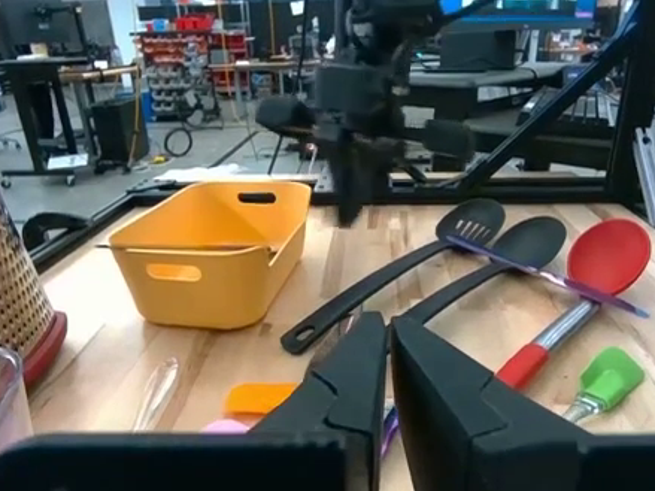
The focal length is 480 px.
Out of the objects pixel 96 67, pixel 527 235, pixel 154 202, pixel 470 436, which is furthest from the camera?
pixel 96 67

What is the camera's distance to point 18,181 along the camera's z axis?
13.537ft

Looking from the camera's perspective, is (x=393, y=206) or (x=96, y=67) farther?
(x=96, y=67)

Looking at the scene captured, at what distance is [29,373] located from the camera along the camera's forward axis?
13.88 inches

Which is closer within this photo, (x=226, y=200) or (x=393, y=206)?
(x=226, y=200)

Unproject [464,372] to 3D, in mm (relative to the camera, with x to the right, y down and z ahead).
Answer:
(22, 20, 75)

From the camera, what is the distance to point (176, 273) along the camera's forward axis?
40.6cm

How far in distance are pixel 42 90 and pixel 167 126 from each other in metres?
1.291

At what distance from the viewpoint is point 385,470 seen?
0.881 feet

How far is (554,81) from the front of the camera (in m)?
1.138

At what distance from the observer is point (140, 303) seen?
424 mm

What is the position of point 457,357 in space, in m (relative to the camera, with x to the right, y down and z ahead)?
(0.022, 0.019, 0.081)

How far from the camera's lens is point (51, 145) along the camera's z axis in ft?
13.584

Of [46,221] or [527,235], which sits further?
[46,221]

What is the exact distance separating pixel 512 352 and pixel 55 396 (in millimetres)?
345

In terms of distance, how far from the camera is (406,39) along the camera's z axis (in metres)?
0.368

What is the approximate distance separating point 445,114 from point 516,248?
60.1cm

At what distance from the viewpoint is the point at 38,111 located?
393.2cm

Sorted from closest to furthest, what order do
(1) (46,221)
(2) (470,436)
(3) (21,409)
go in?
(2) (470,436)
(3) (21,409)
(1) (46,221)

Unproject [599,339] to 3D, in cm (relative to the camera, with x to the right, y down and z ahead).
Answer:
(22.1, 7.7, 38.3)

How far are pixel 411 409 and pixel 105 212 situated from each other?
696 mm

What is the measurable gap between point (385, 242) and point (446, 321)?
0.191m

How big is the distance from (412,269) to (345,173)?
16.3 centimetres
